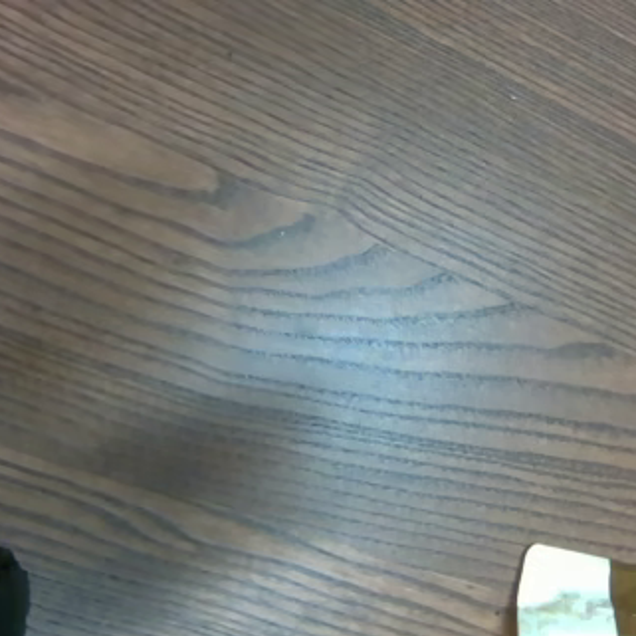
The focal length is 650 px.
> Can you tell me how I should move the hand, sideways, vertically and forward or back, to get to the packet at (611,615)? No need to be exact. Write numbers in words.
Right eleven centimetres, down fifteen centimetres and forward thirteen centimetres.
